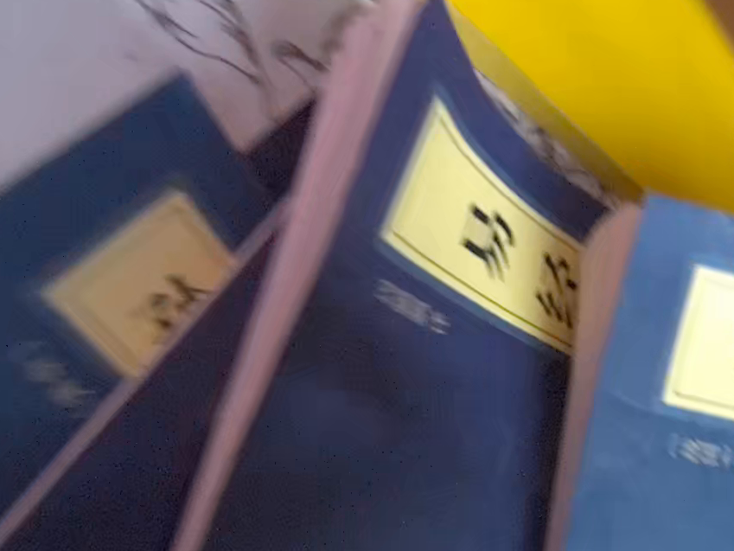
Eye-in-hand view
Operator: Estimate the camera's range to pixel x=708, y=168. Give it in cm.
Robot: Around 26.9 cm.
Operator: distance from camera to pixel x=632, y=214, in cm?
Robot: Around 13.5 cm.
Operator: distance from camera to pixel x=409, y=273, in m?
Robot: Around 0.121 m.
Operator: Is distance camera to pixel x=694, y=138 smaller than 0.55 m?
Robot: Yes.
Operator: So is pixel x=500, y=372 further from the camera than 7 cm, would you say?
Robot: Yes.
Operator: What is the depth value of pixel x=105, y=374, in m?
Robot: Around 0.116 m.
